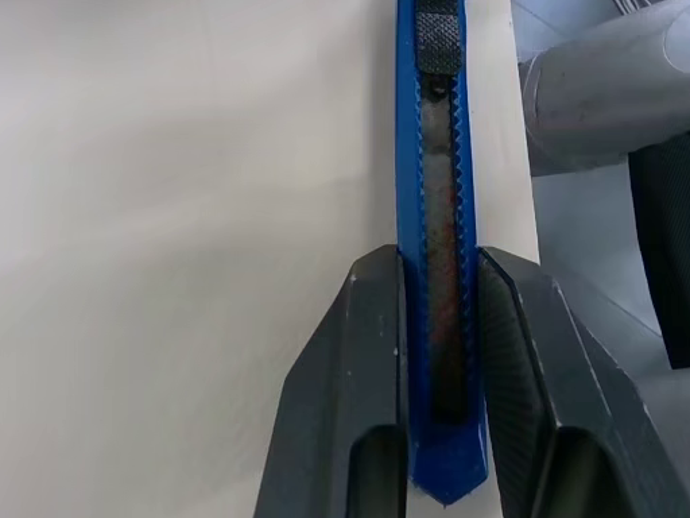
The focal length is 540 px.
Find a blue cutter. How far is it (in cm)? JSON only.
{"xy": [433, 176], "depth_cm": 10.2}
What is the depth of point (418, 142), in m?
0.102
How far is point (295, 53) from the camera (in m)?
0.118
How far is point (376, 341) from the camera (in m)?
0.067
